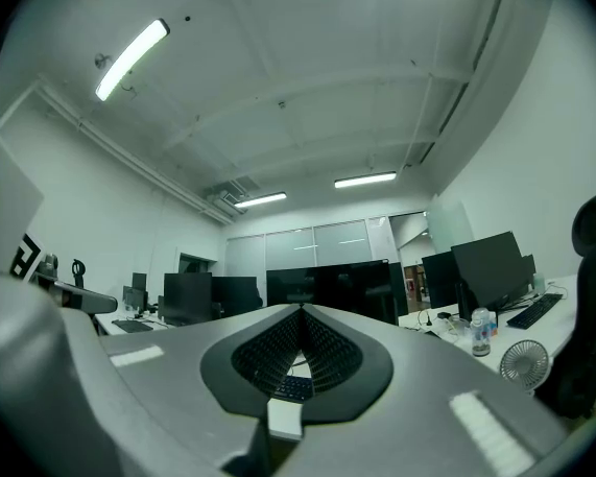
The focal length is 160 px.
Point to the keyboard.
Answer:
[293,387]

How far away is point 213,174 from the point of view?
323.7 cm

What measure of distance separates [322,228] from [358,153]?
1803 mm

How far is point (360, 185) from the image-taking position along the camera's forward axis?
11.161ft

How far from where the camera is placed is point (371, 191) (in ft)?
10.823

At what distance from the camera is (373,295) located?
2.119 feet

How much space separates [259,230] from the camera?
151.45 inches

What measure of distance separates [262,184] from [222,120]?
195.2 centimetres

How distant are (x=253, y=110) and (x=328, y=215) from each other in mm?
2500

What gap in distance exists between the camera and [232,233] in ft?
13.279

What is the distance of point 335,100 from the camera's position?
72.82 inches

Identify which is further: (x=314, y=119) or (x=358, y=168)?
(x=358, y=168)

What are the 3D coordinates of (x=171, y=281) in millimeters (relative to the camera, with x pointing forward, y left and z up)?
(1006, 955, -334)

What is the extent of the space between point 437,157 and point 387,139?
1.273 metres

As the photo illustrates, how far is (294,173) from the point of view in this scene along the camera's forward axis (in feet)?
11.769

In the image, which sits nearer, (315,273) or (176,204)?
(315,273)

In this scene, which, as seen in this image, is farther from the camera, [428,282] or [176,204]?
[176,204]

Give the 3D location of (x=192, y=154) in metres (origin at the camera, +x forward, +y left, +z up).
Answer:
(2.557, 2.103, 1.616)
